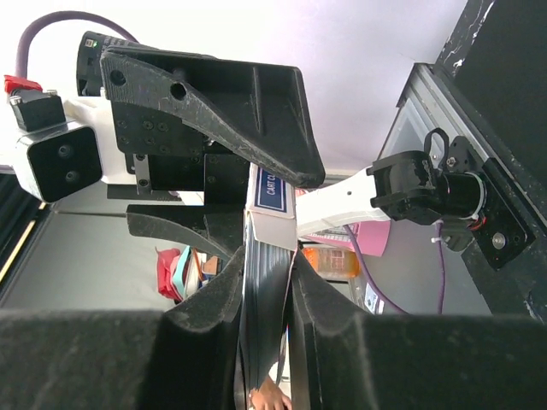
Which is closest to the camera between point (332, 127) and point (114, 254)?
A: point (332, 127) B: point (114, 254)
A: point (332, 127)
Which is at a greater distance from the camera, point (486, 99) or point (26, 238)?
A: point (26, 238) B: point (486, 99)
A: point (26, 238)
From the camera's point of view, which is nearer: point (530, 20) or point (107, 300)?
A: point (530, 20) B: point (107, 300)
A: point (530, 20)
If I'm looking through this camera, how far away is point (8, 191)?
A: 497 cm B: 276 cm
B: 276 cm
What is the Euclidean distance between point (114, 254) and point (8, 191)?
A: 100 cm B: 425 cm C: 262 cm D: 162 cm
A: 100 cm
